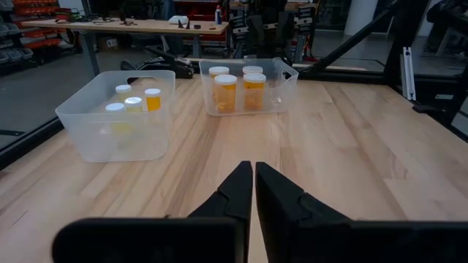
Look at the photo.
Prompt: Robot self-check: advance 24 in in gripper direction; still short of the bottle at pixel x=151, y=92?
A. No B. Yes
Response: A

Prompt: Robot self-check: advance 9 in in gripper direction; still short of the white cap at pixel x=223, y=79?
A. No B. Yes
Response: B

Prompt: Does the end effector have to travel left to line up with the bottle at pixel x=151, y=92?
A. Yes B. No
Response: A

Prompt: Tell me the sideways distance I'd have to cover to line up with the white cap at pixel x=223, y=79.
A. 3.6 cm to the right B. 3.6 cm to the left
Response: B

